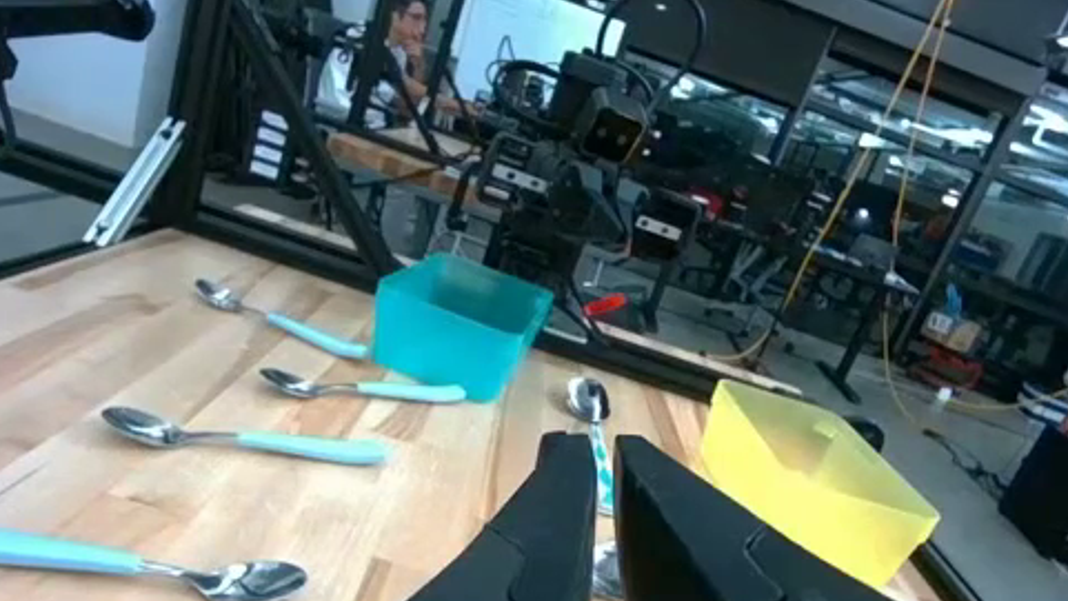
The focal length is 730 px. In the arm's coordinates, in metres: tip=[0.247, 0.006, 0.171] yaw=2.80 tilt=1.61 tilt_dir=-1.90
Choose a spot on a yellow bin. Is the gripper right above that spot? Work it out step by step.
Yellow bin: at (875, 524)
Going straight down, the gripper lands: below the image
Gap right in the image ≈ 0.271 m
Gap up in the image ≈ 0.331 m
Image right, in the arm's axes = (cos(yaw), sin(yaw)) = (cos(2.80), sin(2.80)) = (-0.942, 0.335)
Image up, in the arm's axes = (-sin(yaw), cos(yaw)) = (-0.335, -0.942)
Move = gap right × image right + gap up × image up = 0.271 × (-0.942, 0.335) + 0.331 × (-0.335, -0.942) = (-0.366, -0.221) m
Goal = tip + move = (0.247, 0.006) + (-0.366, -0.221) = (-0.119, -0.215) m
Distance to move = √((-0.366)² + (-0.221)²) = 0.428 m
Lined up (within 0.02 m)? 0.428 ≥ 0.02, so no
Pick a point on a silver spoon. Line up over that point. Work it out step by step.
Silver spoon: at (265, 579)
Going straight down, the gripper lands: below the image
Gap right in the image ≈ -0.080 m
Gap up in the image ≈ 0.170 m
Image right, in the arm's axes = (cos(yaw), sin(yaw)) = (cos(2.80), sin(2.80)) = (-0.942, 0.335)
Image up, in the arm's axes = (-sin(yaw), cos(yaw)) = (-0.335, -0.942)
Move = gap right × image right + gap up × image up = -0.080 × (-0.942, 0.335) + 0.170 × (-0.335, -0.942) = (0.018, -0.187) m
Goal = tip + move = (0.247, 0.006) + (0.018, -0.187) = (0.265, -0.181) m
Distance to move = √(0.018² + (-0.187)²) = 0.188 m
Lined up before moving (within 0.02 m)? 0.188 ≥ 0.02, so no
